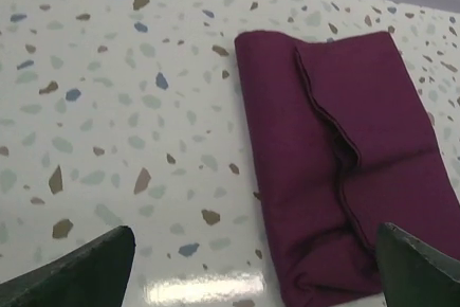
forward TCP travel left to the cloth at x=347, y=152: 21.3 cm
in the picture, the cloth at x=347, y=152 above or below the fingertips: above
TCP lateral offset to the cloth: right: 8.3 cm
